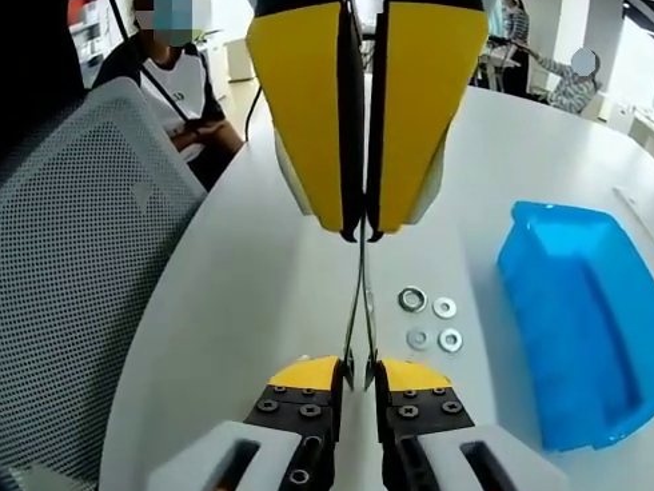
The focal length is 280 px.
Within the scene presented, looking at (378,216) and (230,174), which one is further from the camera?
(230,174)

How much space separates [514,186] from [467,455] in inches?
11.96

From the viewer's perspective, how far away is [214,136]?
719 mm

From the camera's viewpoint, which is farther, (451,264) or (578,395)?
(451,264)

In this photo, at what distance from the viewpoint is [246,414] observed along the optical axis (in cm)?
12.9

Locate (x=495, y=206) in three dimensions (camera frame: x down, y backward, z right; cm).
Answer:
(-3.8, -24.0, 16.5)

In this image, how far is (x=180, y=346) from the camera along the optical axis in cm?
15.7

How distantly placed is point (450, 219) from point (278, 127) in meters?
0.215

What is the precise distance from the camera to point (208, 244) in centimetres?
22.0

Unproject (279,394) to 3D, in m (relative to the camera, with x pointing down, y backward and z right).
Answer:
(0.049, -0.083, -0.017)

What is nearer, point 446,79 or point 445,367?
point 446,79

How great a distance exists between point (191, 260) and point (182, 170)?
0.334ft

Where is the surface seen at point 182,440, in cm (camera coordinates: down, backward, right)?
(10.9, -11.5, -8.5)

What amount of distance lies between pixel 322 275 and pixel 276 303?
3.7 centimetres

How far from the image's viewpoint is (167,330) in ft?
0.541

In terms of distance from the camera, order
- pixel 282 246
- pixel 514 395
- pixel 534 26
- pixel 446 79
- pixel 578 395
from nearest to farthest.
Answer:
1. pixel 446 79
2. pixel 578 395
3. pixel 514 395
4. pixel 282 246
5. pixel 534 26

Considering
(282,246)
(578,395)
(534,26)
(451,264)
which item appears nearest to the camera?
(578,395)

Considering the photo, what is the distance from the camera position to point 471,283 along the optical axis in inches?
7.12

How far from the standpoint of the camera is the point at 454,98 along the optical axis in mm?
40

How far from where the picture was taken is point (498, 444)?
0.152 ft

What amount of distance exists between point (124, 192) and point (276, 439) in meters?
0.233

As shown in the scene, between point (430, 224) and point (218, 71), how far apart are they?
3.531m

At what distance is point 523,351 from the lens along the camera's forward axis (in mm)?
139
